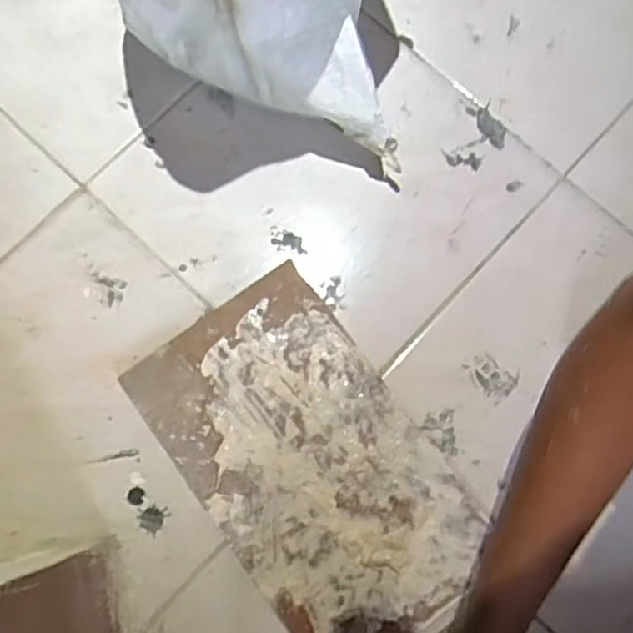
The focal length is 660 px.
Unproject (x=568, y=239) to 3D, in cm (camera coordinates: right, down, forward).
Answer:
(22.5, -6.8, 58.4)

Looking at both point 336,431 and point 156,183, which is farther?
point 156,183

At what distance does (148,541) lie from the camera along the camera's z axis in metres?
0.528

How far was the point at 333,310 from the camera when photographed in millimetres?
569

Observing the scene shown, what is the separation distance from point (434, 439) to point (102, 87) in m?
0.441

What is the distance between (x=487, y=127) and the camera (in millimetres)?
608

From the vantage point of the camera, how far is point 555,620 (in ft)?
1.689

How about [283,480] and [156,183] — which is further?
[156,183]

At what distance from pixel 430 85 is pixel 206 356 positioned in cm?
32.6

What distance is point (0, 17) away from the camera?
64.6cm

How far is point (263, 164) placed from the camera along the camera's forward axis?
60.3cm

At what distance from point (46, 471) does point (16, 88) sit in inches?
13.88

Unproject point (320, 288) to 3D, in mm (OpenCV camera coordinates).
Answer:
(4, -24, 573)

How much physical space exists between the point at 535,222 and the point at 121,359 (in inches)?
14.99

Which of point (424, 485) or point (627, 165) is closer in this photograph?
point (424, 485)

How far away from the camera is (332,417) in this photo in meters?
0.537

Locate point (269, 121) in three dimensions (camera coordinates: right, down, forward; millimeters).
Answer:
(-43, -180, 611)

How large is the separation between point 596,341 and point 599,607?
0.251m

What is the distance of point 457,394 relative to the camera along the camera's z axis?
0.552 metres

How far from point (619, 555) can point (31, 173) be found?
0.598 metres

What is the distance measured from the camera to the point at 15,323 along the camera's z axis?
1.858ft
